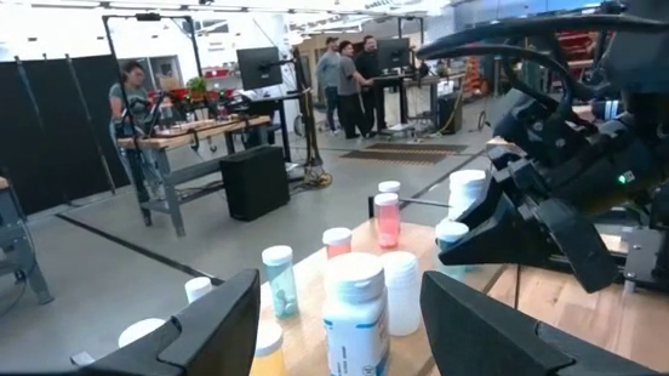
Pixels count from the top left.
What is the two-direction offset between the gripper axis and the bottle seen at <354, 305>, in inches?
The sideways and vertical offset from the gripper's axis to the bottle seen at <354, 305> is 0.6 in to the right and 3.0 in down.
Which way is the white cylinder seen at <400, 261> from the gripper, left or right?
Going by the photo, right.
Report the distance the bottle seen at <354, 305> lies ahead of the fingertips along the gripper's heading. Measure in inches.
The bottle seen at <354, 305>: 4.6 in.
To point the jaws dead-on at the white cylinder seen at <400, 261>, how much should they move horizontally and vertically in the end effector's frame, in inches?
Move 2.2 in to the right and 3.0 in down.
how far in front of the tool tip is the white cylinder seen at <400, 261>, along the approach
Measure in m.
Approximately 0.176 m.
